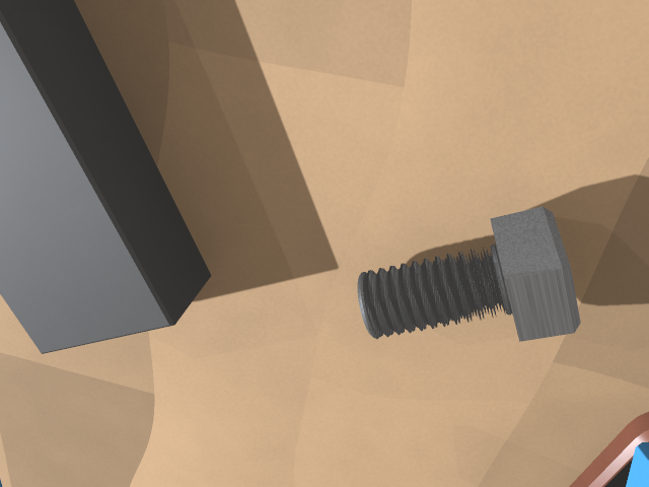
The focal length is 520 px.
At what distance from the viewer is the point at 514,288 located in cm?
9.7

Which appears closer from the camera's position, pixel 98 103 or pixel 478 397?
pixel 98 103

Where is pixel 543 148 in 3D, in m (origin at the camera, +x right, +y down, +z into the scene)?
(0.046, -0.020, 0.109)

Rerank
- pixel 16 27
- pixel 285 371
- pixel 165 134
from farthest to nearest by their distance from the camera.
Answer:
pixel 285 371 > pixel 165 134 > pixel 16 27

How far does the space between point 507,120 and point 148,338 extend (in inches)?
4.50

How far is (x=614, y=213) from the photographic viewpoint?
0.112 meters

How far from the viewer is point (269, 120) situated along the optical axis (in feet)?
0.383

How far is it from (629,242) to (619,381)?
39mm

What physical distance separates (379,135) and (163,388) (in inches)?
4.11

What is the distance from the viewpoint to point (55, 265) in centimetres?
11.6

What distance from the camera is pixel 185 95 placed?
11.8cm

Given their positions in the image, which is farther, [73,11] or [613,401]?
[613,401]

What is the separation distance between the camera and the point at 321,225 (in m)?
0.126

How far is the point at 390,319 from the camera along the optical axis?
11.1 cm

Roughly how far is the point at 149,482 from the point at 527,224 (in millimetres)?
159

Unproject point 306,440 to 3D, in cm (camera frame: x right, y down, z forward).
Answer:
(-0.5, 6.1, 16.1)

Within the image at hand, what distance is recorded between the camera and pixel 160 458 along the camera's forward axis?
17.7 cm
